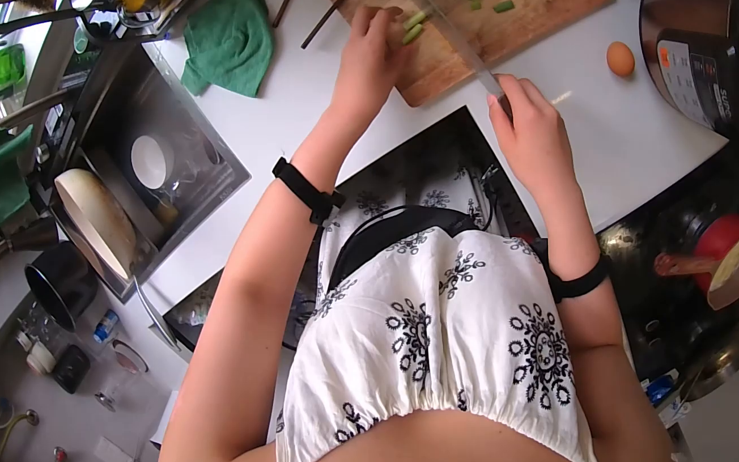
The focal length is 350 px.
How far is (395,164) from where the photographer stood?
2.780 ft

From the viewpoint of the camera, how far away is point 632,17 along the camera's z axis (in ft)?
1.023

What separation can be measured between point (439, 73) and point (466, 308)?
1.000 feet

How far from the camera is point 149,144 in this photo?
0.692 metres

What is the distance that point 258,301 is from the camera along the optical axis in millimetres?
321

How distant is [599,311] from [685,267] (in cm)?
21.9

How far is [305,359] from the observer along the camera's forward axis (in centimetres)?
25.2

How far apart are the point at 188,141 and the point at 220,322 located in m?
0.644

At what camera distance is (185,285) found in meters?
0.715

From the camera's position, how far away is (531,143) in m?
0.301

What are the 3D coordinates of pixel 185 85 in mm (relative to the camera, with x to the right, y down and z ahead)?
(-305, -225, 469)

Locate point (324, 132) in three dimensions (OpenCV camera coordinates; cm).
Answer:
(-5.1, -10.5, 36.5)

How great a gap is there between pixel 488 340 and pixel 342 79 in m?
0.309

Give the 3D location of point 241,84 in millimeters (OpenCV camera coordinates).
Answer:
(-198, -213, 463)

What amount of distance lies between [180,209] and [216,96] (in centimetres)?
49.3

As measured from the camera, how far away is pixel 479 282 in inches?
11.72

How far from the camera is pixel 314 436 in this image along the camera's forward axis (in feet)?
0.636
